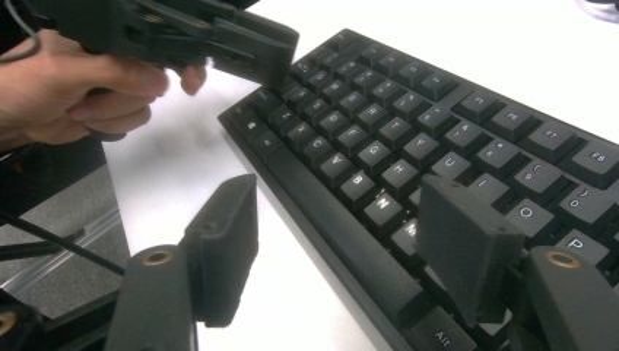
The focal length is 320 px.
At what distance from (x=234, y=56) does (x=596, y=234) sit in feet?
0.592

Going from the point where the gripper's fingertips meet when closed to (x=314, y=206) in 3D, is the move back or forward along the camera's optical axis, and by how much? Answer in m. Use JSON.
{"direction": "forward", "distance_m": 0.051}

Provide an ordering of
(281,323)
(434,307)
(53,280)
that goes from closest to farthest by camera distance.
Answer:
(434,307) < (281,323) < (53,280)

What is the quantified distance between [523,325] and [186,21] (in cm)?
17.5

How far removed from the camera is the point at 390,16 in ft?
0.901

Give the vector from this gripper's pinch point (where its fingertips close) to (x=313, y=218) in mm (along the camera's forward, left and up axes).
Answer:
(48, 7, -13)

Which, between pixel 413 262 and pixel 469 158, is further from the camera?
pixel 469 158

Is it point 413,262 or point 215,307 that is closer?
point 215,307

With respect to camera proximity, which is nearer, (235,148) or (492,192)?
(492,192)

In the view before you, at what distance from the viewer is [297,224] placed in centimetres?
16.6

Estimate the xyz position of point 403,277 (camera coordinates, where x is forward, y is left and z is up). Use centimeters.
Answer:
(12.8, -3.9, -4.1)

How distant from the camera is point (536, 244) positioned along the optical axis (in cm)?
12.2

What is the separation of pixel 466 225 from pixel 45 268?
1.431 meters

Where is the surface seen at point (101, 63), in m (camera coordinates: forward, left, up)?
(0.166, 0.109, 0.060)

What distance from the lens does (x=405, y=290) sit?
124 mm

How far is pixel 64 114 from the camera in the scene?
18.9cm

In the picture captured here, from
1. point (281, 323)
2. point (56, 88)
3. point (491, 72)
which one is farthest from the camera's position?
point (491, 72)

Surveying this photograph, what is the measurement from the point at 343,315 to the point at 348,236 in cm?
3.5

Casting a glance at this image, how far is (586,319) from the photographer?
0.164 feet

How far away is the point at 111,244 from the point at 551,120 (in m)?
1.242

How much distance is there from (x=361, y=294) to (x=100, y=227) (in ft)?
4.191

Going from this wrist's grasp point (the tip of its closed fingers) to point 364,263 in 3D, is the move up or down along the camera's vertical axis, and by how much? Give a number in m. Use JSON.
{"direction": "down", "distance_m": 0.030}

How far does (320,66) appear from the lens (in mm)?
238

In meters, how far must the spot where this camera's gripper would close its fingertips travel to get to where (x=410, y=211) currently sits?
0.054

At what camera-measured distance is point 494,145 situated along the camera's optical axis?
150mm

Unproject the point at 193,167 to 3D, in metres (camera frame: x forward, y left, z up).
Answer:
(0.236, 0.086, 0.007)

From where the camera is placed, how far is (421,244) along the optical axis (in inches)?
3.84
